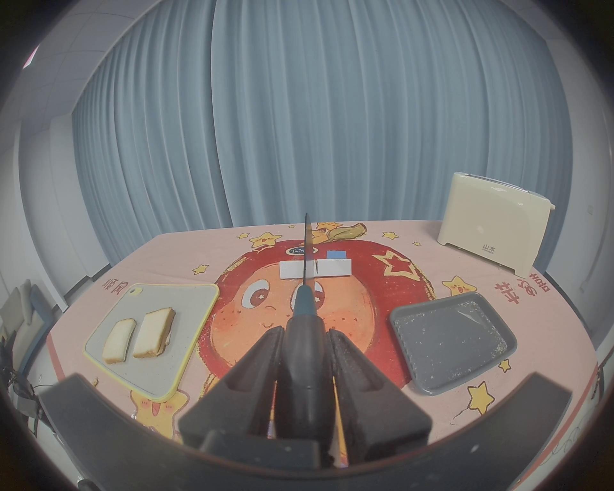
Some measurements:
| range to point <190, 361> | 144 millimetres |
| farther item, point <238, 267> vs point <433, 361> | point <238, 267> |
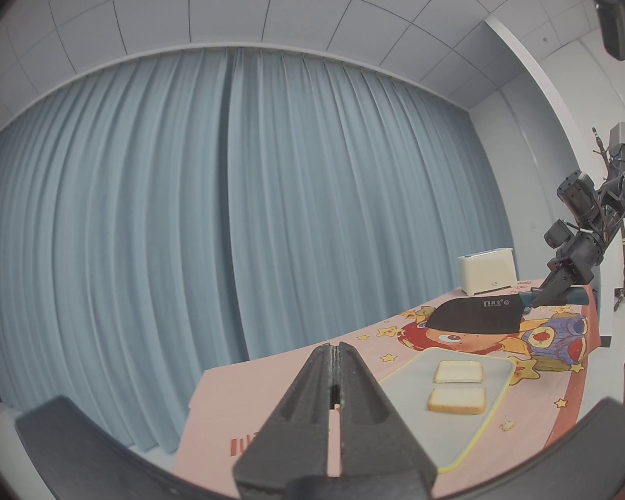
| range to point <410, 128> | 1540 millimetres |
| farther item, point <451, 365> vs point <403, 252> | point <403, 252> |
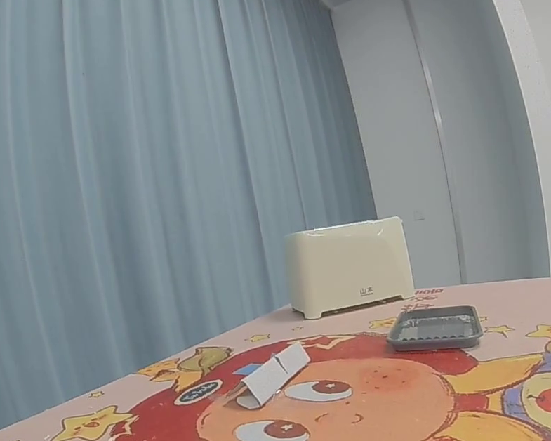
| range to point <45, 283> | 784 millimetres |
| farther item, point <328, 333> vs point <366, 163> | point <366, 163> |
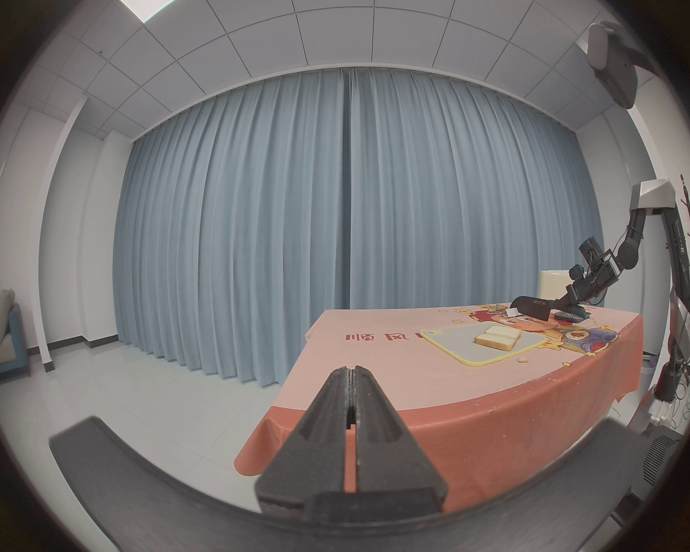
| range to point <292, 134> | 1221 millimetres |
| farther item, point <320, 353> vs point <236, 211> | point <236, 211> |
